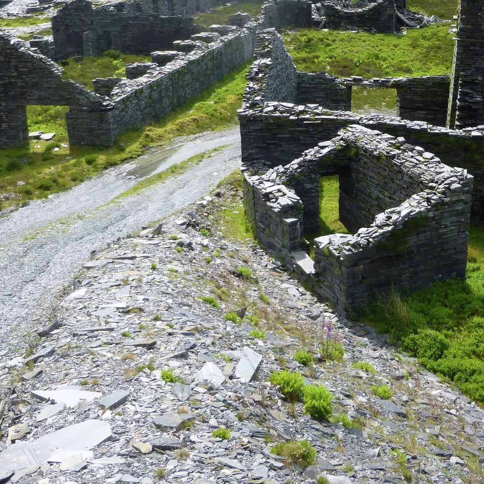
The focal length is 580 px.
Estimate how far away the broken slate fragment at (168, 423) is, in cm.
747.3
